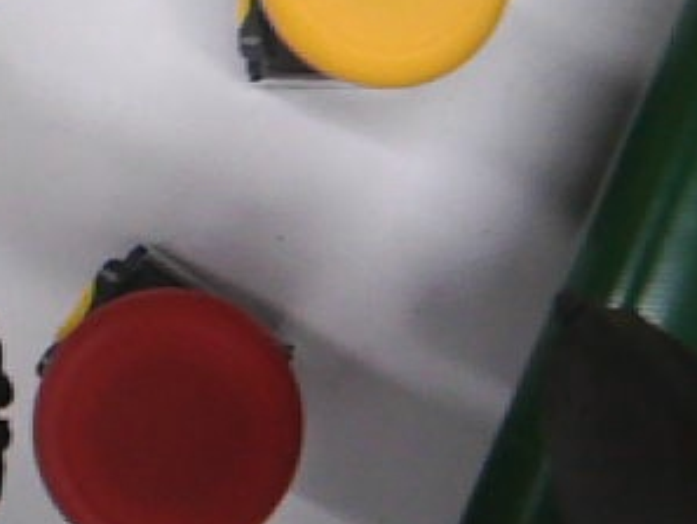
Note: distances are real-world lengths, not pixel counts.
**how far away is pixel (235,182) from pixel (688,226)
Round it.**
Around 10 centimetres, point to point.

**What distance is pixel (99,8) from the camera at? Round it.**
Estimated at 23 centimetres.

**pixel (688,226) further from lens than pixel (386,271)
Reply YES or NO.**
NO

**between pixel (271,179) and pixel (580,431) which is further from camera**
Pixel (271,179) is the farther one.

